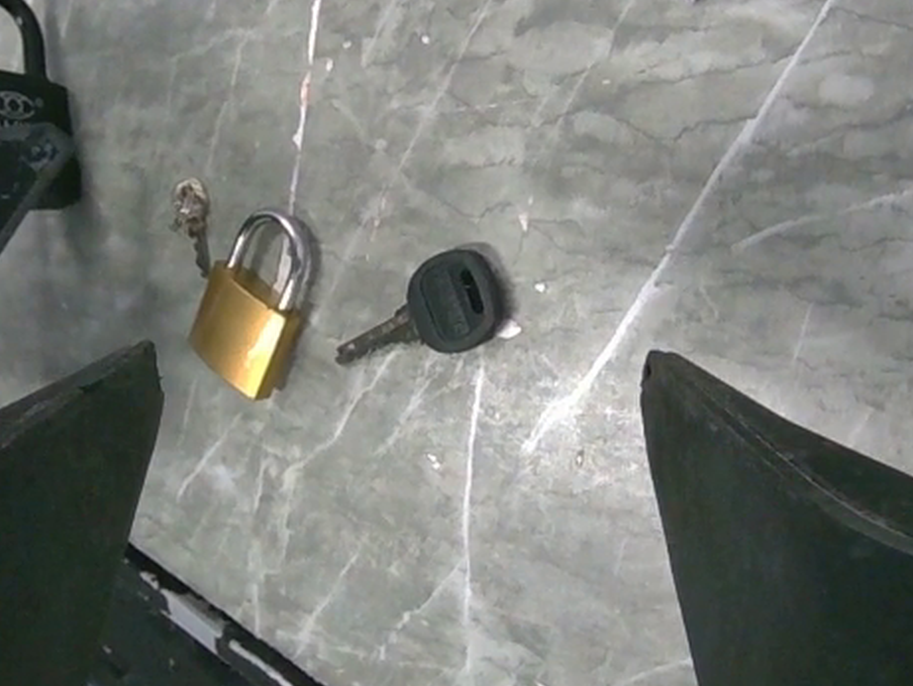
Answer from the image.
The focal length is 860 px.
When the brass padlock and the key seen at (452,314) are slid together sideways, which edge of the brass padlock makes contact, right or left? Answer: Right
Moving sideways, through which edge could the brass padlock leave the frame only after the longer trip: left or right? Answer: Right
